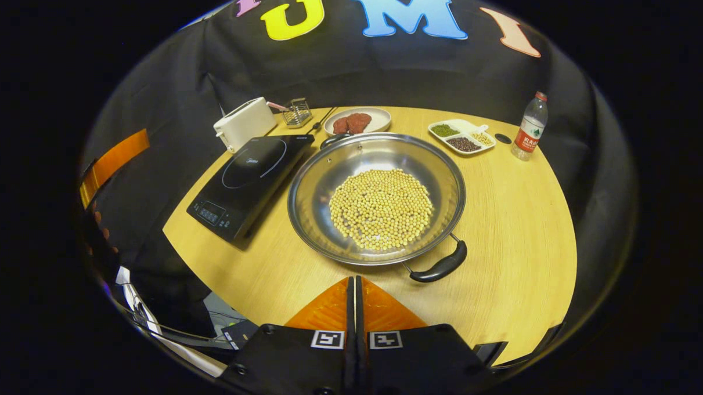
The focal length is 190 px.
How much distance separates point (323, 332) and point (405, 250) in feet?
0.639

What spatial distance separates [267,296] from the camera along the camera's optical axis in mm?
234

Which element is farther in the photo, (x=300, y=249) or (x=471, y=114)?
(x=471, y=114)

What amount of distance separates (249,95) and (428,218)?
1.001m

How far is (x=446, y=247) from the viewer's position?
0.238m

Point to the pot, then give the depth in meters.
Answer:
[377, 198], 0.307 meters

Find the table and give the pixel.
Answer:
(522, 232)

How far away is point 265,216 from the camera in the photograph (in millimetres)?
349

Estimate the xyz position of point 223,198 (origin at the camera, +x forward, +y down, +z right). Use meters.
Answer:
(0.339, -0.001, -0.281)

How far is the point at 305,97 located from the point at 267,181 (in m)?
0.550

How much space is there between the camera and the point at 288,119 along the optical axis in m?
0.579

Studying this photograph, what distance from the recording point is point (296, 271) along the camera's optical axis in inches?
10.16

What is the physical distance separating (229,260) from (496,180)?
0.564 metres

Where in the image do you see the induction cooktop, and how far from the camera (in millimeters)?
(252, 177), 363 millimeters

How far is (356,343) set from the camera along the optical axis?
5.9 centimetres

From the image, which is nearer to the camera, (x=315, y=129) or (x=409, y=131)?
(x=409, y=131)

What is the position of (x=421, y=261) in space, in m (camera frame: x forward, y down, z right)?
(0.234, 0.102, 0.098)

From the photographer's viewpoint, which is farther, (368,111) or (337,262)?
(368,111)

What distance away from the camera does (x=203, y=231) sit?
1.191 feet

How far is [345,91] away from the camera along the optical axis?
0.599 meters
